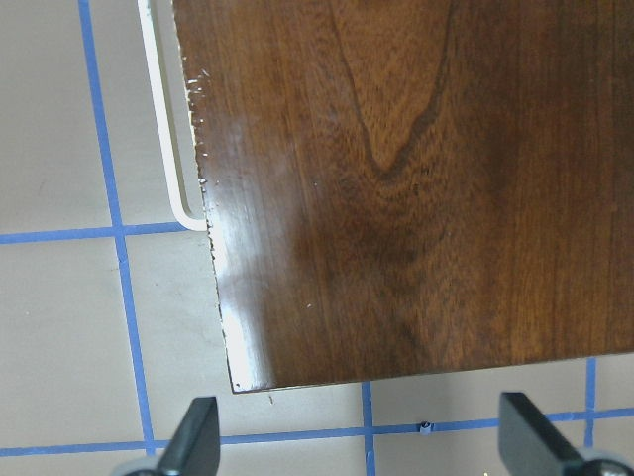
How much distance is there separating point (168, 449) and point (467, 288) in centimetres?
18.6

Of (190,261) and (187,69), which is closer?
(187,69)

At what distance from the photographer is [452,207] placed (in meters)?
0.248

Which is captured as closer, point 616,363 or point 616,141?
point 616,141

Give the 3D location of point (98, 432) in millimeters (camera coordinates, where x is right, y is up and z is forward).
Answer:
(-243, -212, 503)

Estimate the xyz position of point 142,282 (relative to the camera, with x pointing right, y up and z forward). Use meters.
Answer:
(-0.183, -0.044, 0.475)

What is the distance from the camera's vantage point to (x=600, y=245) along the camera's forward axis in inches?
9.87

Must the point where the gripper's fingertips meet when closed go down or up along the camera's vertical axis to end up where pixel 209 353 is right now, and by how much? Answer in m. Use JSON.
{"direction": "down", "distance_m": 0.063}

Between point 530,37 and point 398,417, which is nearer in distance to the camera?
point 530,37

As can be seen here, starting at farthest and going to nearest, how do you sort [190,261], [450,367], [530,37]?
[190,261], [450,367], [530,37]

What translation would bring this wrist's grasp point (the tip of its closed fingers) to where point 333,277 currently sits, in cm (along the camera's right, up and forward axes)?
(-0.5, 3.7, 9.5)

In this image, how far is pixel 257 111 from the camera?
0.241 m

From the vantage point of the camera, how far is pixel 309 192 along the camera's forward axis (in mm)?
247

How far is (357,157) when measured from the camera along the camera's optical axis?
0.244 meters

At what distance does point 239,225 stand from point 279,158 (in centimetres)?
4.3

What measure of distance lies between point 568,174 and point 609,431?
1.335ft

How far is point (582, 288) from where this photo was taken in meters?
0.255

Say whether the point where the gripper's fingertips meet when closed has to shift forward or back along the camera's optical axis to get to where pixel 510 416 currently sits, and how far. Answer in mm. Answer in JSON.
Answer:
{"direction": "back", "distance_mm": 25}

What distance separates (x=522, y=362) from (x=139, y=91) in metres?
0.404

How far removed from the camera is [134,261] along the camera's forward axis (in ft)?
1.546

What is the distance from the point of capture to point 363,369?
0.863 ft

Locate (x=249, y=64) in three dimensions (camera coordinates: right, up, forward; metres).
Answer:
(-0.036, 0.090, 0.237)

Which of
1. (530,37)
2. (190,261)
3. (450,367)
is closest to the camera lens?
(530,37)

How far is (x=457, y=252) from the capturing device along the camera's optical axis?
0.826ft

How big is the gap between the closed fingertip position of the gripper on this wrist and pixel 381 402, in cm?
35.9

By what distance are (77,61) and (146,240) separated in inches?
7.18

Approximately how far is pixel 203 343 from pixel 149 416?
0.105m
